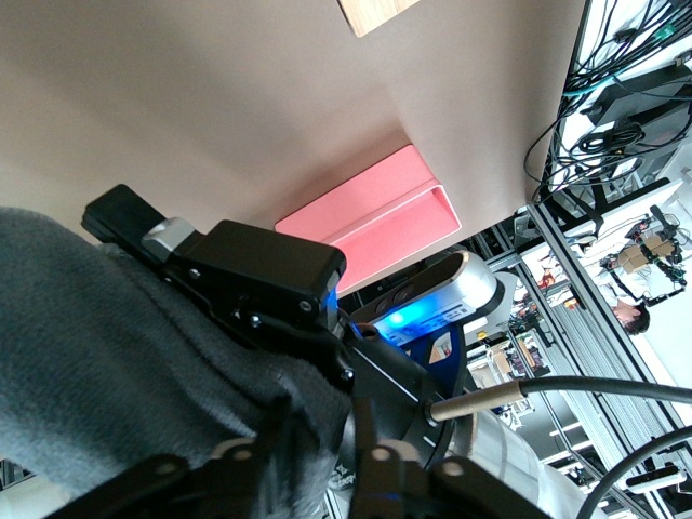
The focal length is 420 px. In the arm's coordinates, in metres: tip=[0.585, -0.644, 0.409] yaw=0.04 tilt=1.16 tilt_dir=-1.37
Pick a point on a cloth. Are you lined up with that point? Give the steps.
Cloth: pixel (119, 375)
Spot straight below the gripper: (323, 422)
Error right in the picture ≈ -0.058 m
Error up in the picture ≈ 0.030 m
Picture right, in the arm's axes = (cos(yaw), sin(yaw)) = (cos(0.04), sin(0.04)) = (0.999, 0.040)
Picture up, in the arm's axes = (-sin(yaw), cos(yaw)) = (-0.040, 0.999)
Move = error right × picture right + error up × picture up = -0.058 × (0.999, 0.040) + 0.030 × (-0.040, 0.999) = (-0.059, 0.028) m
Goal = tip + move = (0.585, -0.644) + (-0.059, 0.028) = (0.526, -0.616) m
Distance to move = √((-0.059)² + 0.028²) = 0.065 m
Lined up (within 0.02 m)? 0.065 ≥ 0.02, so no
